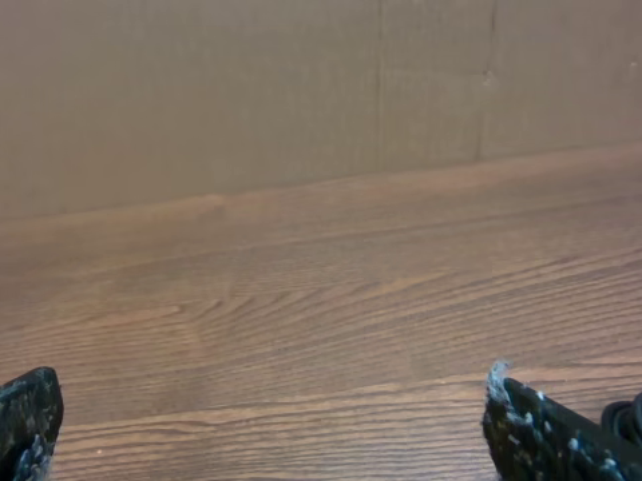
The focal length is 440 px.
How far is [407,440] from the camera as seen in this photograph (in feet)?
0.884

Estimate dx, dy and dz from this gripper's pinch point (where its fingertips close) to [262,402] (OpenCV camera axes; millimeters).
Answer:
(-31, 78, 202)

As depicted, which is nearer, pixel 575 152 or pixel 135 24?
pixel 135 24

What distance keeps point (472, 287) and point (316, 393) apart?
177 mm

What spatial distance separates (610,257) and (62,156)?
647mm

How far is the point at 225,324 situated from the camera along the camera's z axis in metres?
0.370

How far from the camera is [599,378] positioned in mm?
305

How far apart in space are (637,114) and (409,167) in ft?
1.077

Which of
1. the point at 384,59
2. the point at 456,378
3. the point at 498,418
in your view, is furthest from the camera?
the point at 384,59

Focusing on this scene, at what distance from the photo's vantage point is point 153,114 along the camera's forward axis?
0.553m

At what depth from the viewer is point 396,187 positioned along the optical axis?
58.8 cm

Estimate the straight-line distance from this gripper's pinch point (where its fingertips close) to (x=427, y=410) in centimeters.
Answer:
22.1

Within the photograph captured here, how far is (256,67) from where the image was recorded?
0.547 meters

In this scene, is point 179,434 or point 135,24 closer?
point 179,434

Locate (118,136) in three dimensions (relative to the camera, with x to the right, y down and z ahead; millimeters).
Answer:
(-273, -140, 560)

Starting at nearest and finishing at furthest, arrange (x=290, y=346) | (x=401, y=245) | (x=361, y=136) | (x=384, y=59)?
(x=290, y=346), (x=401, y=245), (x=384, y=59), (x=361, y=136)

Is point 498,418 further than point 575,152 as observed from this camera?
No

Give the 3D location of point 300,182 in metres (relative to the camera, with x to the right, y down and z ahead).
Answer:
(-0.031, -0.084, 0.625)

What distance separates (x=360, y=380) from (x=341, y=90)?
0.399 metres

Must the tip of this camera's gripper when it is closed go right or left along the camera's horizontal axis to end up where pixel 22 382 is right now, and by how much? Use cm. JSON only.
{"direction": "left", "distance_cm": 4.6}

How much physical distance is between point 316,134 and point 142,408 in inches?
16.55

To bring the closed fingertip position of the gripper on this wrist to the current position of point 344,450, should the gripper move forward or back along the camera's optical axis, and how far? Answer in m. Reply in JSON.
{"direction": "forward", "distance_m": 0.170}

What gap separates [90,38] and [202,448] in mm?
489

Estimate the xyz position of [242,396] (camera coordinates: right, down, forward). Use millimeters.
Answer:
(-56, 110, 302)

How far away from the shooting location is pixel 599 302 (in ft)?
1.211

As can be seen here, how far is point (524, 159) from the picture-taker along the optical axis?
642 millimetres

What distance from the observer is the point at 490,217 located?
0.503 metres
